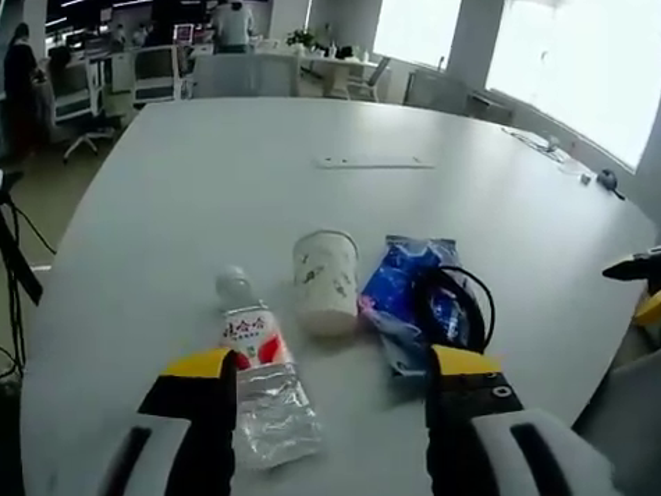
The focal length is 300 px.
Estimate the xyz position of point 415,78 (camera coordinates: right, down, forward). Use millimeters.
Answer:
(717, -1404, 2092)

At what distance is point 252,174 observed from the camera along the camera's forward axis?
1.596 ft

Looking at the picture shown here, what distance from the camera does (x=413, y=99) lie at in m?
2.20

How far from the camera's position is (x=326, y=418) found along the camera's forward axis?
209 millimetres

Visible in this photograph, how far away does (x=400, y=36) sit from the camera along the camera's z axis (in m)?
3.40

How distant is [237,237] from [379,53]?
4.78 meters

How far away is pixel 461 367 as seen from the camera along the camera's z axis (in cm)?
8.3

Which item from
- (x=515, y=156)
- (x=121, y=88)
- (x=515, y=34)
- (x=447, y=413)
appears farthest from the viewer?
(x=121, y=88)

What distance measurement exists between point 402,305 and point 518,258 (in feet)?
0.91

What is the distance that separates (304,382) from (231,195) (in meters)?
0.30

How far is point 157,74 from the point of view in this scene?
1.72 metres

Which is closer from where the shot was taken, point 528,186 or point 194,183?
point 194,183

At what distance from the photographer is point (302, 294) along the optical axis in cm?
24.8

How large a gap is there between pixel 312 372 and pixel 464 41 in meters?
3.54

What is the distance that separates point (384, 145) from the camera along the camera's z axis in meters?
0.71

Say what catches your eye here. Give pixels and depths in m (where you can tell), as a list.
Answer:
- paper cup (326, 282): 0.246 m
- blue packet (413, 303): 0.257 m
- thin white strip (372, 163): 0.596 m
- white table (295, 198): 0.448 m
- clear plastic bottle (262, 372)

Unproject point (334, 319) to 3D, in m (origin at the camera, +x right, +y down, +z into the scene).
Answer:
(0.003, 0.060, 0.243)

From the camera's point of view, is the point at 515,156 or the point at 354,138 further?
the point at 515,156
